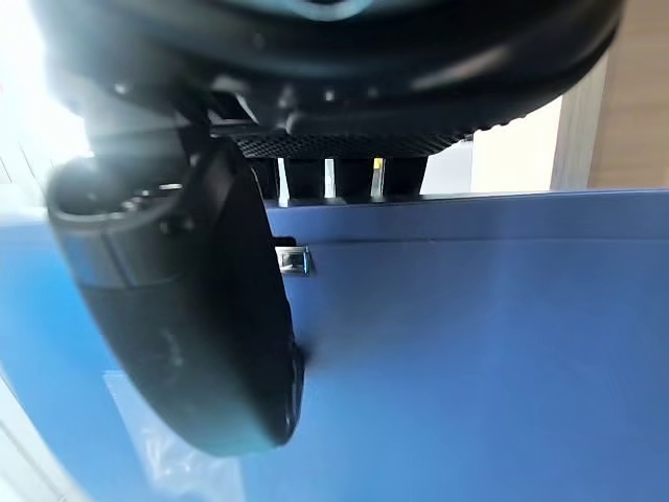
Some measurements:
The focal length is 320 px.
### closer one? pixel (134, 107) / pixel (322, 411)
pixel (134, 107)

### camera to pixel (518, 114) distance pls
about 2.5 inches

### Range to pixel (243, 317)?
about 2.4 inches

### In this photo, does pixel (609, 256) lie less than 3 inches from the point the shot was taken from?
no

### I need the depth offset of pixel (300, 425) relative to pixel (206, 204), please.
about 3.4 inches

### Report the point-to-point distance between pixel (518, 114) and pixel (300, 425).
about 5.4 inches

